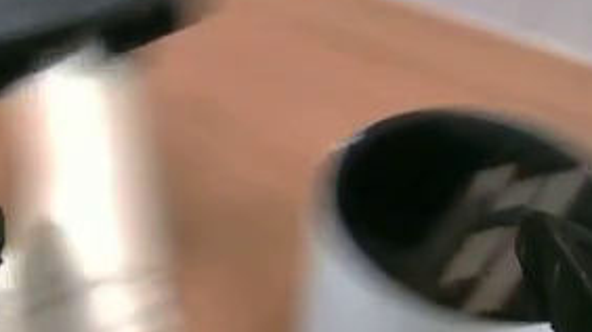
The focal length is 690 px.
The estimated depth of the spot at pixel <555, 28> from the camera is 80.1cm.
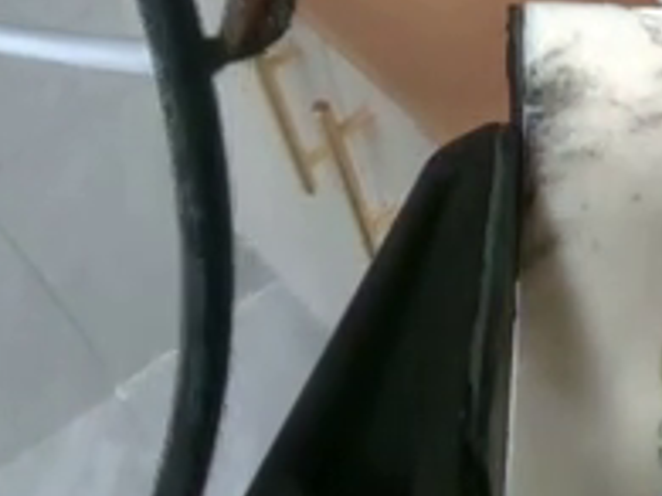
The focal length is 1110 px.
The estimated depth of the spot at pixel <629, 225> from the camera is 13.3cm.
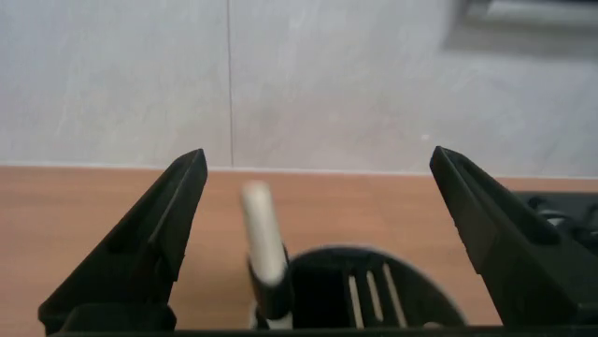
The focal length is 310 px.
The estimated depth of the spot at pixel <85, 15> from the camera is 55.2cm.
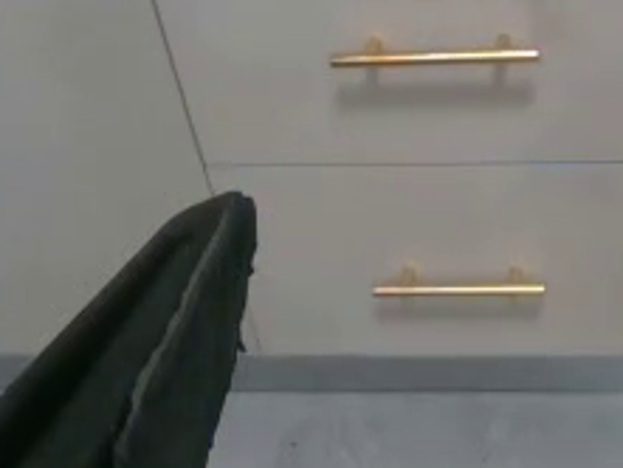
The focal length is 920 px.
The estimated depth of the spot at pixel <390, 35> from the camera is 68.1cm.
